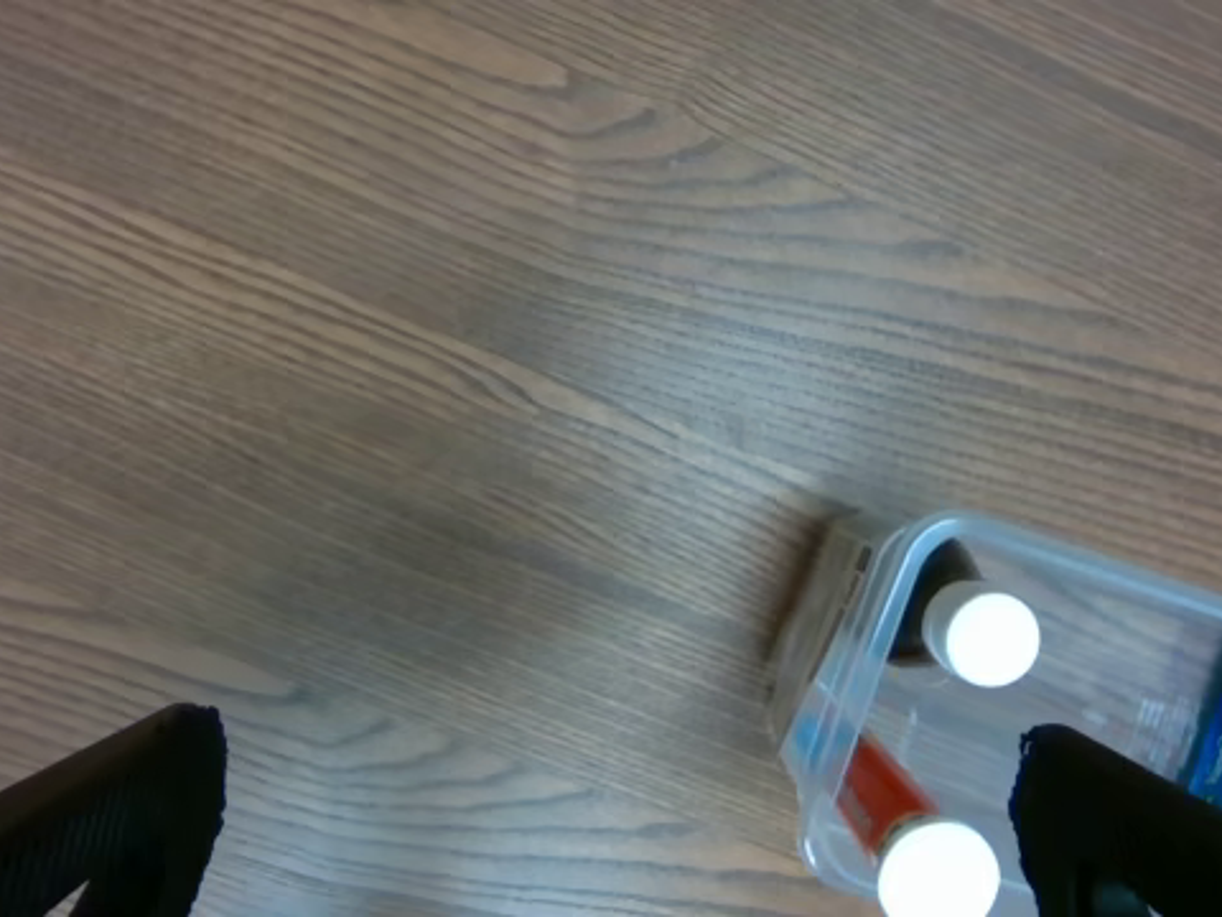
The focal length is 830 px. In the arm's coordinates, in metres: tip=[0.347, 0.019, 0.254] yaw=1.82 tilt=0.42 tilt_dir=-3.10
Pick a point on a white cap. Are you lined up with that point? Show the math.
White cap: pixel (938, 864)
Spot straight below the gripper: (557, 510)
Offset right in the image ≈ 0.104 m
Offset up in the image ≈ -0.084 m
Image right, in the arm's axes = (cos(yaw), sin(yaw)) = (cos(1.82), sin(1.82)) = (-0.247, 0.969)
Image up, in the arm's axes = (-sin(yaw), cos(yaw)) = (-0.969, -0.247)
Move = offset right · image right + offset up · image up = 0.104 · (-0.247, 0.969) + (-0.084) · (-0.969, -0.247) = (0.056, 0.122) m
New position = tip + move = (0.347, 0.019) + (0.056, 0.122) = (0.403, 0.141) m
Distance to move = √(0.056² + 0.122²) = 0.134 m
Lined up (within 0.02 m)? 0.134 ≥ 0.02, so no
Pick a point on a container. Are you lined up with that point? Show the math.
Container: pixel (1136, 632)
Spot straight below the gripper: (557, 510)
Offset right in the image ≈ 0.268 m
Offset up in the image ≈ -0.056 m
Image right, in the arm's axes = (cos(yaw), sin(yaw)) = (cos(1.82), sin(1.82)) = (-0.247, 0.969)
Image up, in the arm's axes = (-sin(yaw), cos(yaw)) = (-0.969, -0.247)
Move = offset right · image right + offset up · image up = 0.268 · (-0.247, 0.969) + (-0.056) · (-0.969, -0.247) = (-0.012, 0.274) m
New position = tip + move = (0.347, 0.019) + (-0.012, 0.274) = (0.335, 0.293) m
Distance to move = √((-0.012)² + 0.274²) = 0.274 m
Lined up (within 0.02 m)? 0.274 ≥ 0.02, so no
